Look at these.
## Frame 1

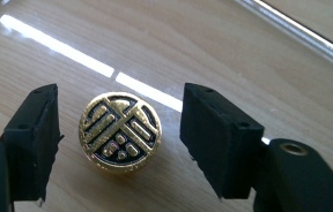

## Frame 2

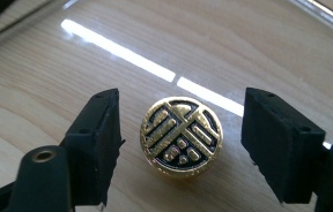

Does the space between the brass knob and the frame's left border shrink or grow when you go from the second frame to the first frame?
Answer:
Shrink
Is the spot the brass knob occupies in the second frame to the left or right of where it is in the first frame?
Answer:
Right
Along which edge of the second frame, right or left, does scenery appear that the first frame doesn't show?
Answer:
Left
